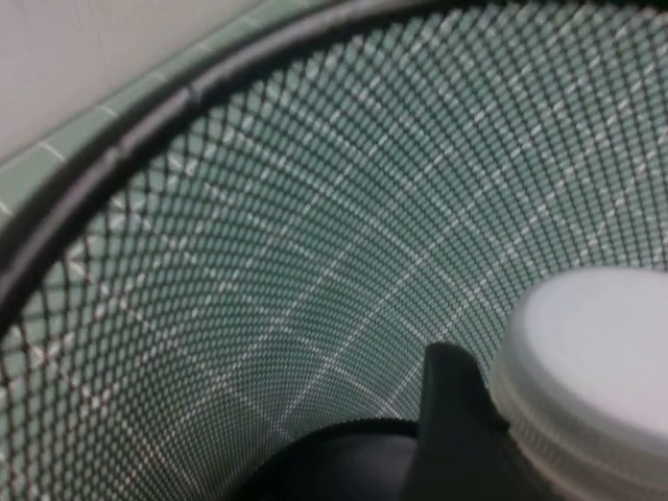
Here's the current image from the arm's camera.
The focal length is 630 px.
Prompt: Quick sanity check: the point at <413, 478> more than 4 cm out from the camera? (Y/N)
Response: Y

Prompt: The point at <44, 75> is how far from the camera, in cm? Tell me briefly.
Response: It's roughly 40.5 cm from the lens.

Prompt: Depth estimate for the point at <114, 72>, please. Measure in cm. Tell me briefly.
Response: Around 45.0 cm.

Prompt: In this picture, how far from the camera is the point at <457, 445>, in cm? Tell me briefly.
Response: Its depth is about 7.5 cm.

